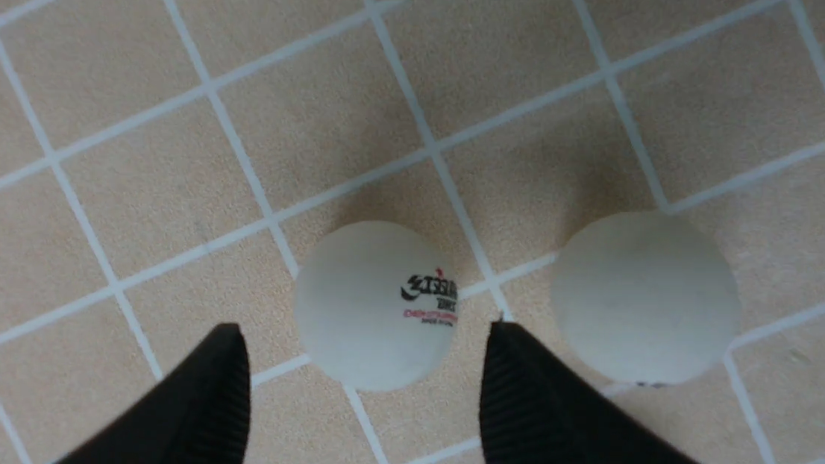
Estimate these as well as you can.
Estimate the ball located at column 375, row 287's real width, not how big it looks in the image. About 3.8 centimetres.
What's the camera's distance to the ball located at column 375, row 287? I'd estimate 14.8 centimetres.
